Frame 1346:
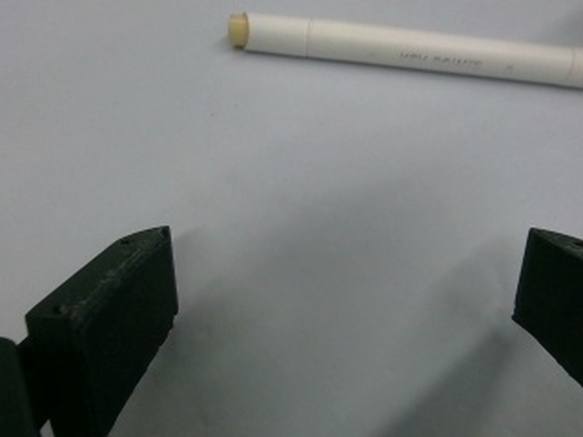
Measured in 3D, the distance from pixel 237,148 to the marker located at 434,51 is 7.6 centimetres.
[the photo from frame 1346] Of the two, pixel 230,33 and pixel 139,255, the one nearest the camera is pixel 139,255.
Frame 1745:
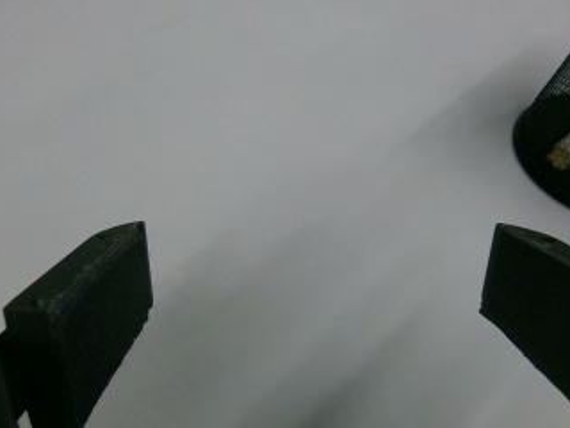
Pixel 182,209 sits 18.4 centimetres from the camera.
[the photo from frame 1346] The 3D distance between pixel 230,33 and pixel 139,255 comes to 9.8 centimetres.
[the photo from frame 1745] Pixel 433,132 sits 21.0 centimetres from the camera.
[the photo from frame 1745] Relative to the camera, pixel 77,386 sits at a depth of 6.3 centimetres.
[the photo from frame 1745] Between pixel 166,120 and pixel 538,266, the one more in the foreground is pixel 538,266.
